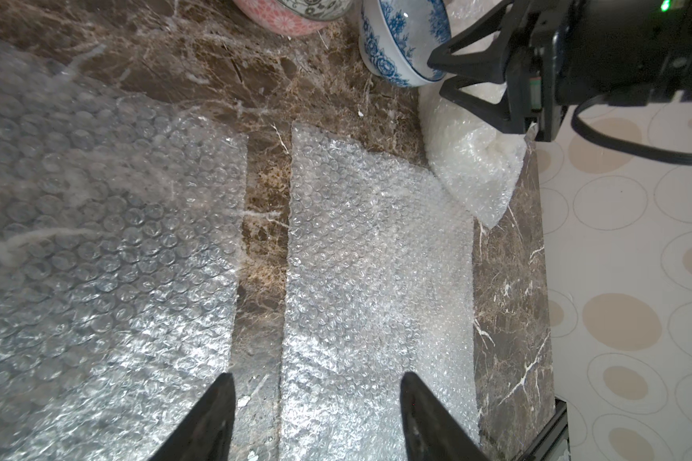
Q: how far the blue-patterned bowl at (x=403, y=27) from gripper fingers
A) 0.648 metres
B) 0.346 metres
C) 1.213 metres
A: B
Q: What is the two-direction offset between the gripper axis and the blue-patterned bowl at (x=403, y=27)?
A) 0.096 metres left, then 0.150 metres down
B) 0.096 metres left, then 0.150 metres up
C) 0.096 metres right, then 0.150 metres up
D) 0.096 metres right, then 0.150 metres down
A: C
